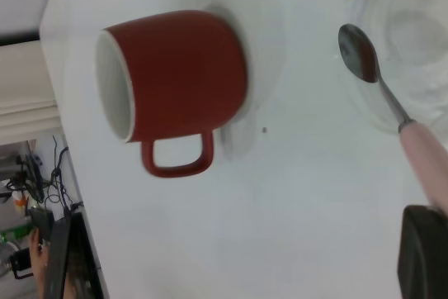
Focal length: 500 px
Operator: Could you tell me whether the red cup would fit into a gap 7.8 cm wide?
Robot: No.
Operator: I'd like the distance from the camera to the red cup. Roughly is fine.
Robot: 32 cm.
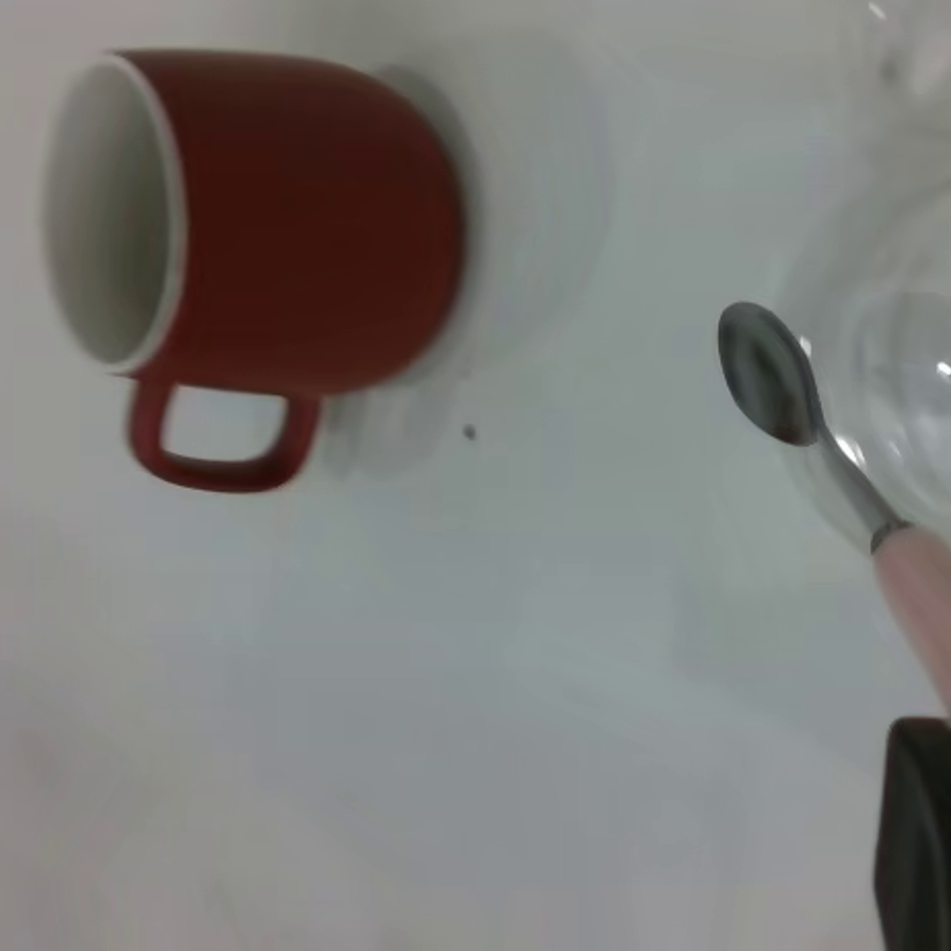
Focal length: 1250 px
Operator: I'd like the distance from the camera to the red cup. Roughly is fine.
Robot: 29 cm.
